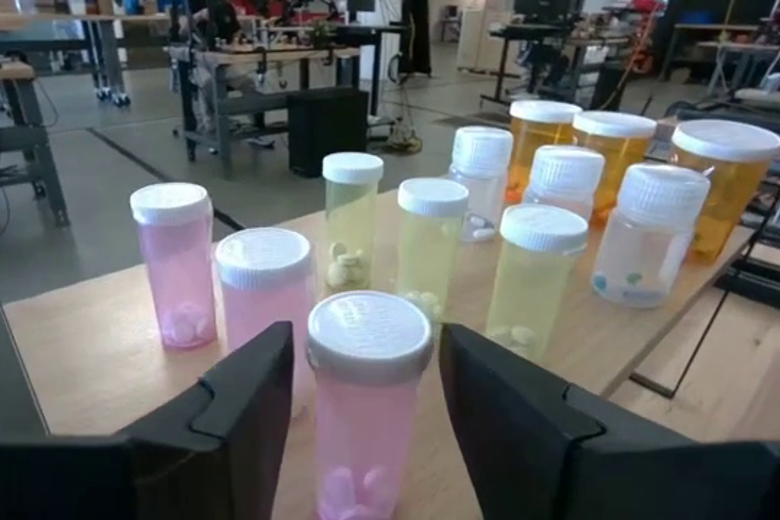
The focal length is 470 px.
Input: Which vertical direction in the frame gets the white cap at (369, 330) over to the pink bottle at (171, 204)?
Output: Up
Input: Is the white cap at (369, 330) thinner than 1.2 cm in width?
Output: No
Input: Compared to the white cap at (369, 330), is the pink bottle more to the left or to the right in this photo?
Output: Left
